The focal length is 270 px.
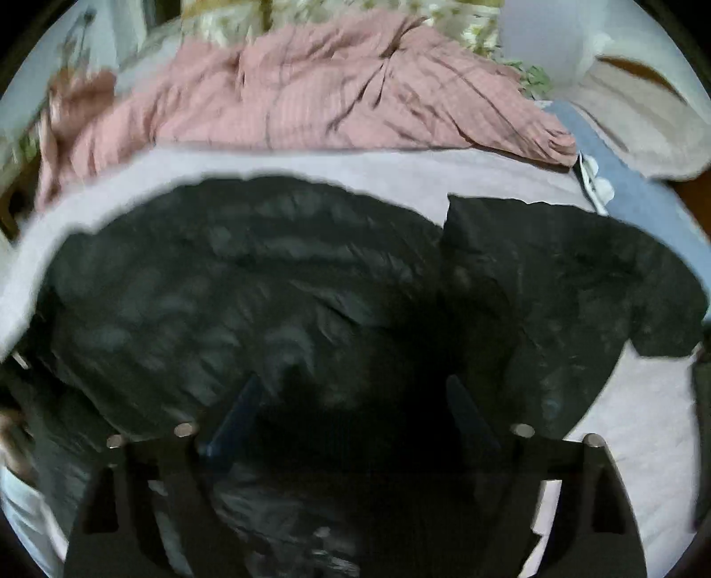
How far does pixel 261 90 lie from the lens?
381 mm

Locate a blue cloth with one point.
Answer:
(630,196)

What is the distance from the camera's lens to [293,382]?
0.162 m

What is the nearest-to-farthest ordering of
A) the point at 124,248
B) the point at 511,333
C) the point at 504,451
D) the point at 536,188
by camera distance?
the point at 504,451 → the point at 511,333 → the point at 124,248 → the point at 536,188

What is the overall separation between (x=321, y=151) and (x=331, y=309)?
26.1 centimetres

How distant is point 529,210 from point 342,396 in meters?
0.218

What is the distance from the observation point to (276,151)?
13.46 inches

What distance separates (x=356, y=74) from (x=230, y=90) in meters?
0.251

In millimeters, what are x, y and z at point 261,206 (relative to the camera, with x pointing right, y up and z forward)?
(-82, 81, 221)

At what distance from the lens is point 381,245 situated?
0.670 ft

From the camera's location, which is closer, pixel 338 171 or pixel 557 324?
pixel 557 324

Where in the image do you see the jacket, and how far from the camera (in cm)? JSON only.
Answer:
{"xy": [222, 275], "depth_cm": 20.2}

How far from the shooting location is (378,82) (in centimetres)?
33.0

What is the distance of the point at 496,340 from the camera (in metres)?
0.151

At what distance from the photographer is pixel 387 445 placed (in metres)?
0.140

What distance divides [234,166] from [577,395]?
0.485 m

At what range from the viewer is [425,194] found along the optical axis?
0.956 feet

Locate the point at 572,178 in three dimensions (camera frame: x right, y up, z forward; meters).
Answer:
(0.386, 0.216, 0.332)

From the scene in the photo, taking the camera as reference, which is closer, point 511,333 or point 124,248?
point 511,333
